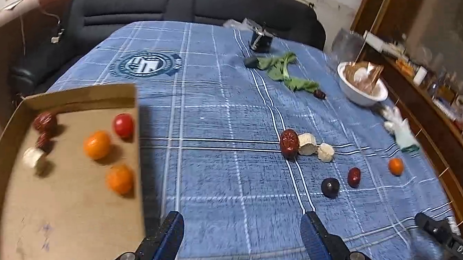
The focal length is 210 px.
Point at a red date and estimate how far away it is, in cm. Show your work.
Location: (289, 144)
Endpoints: (287, 128), (291, 160)
Apparent span = sqrt((291 - 287)^2 + (160 - 128)^2) = 32 px
True span ≈ 4.6 cm
Depth = focal length * true span / apparent span = 210 * 4.6 / 32 = 30.2 cm
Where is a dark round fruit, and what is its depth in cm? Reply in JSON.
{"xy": [330, 187], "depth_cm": 25.4}
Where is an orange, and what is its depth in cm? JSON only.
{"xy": [395, 166], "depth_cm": 32.1}
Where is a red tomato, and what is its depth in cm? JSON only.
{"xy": [124, 124], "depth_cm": 23.0}
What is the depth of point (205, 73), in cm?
39.3
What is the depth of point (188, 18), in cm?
107.4
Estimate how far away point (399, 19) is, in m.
0.821
